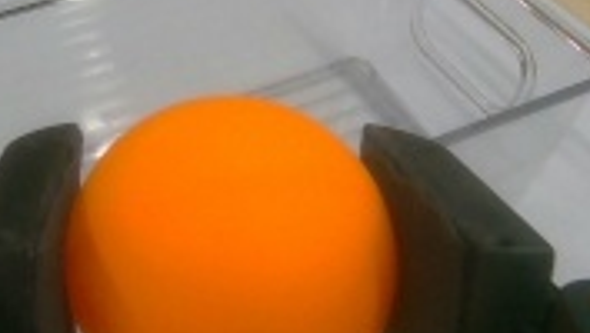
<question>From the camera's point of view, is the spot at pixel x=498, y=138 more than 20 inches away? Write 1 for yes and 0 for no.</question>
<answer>0</answer>
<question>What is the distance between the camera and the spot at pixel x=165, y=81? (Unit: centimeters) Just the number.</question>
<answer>26.4</answer>
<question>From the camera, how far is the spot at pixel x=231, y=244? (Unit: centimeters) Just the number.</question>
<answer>6.8</answer>
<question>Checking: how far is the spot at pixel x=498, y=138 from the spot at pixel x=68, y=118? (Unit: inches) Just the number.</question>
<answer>5.5</answer>
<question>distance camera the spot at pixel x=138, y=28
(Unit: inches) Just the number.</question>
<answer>9.3</answer>
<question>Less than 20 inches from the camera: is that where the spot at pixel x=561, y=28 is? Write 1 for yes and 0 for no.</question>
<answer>1</answer>
